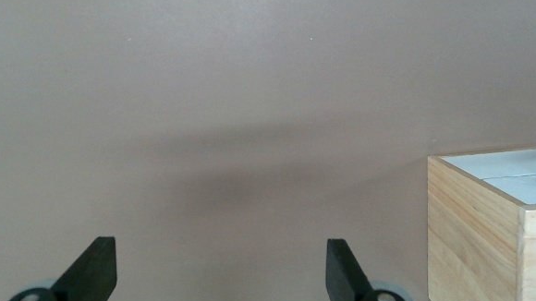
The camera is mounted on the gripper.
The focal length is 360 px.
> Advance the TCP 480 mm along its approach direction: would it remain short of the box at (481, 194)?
nope
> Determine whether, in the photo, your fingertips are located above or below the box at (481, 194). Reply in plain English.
The fingertips appear below the box at (481, 194) in the photo.
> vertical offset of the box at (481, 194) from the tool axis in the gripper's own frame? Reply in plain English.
For the arm to point straight at the box at (481, 194), its up/down shift in the gripper's own frame is 67 mm down.
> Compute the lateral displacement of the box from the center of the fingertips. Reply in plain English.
The lateral shift required before the jaws line up with the box is 307 mm right.
